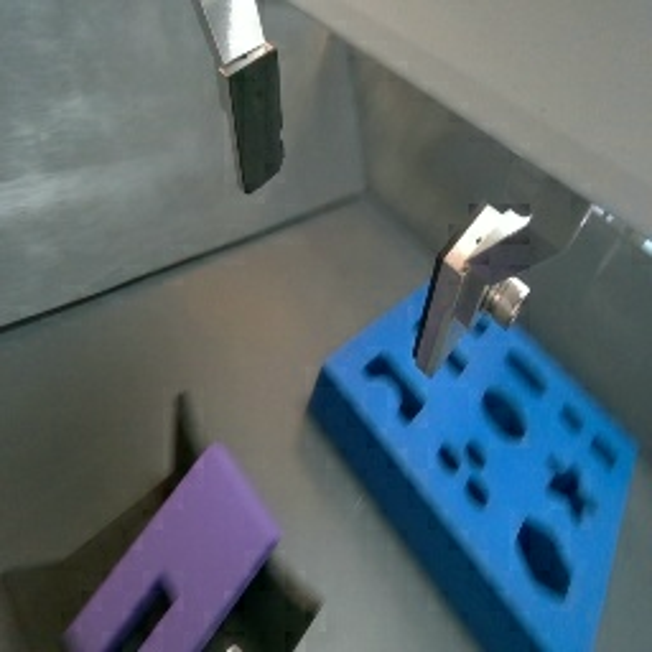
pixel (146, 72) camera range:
38 cm
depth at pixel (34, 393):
29 cm
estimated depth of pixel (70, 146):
34 cm
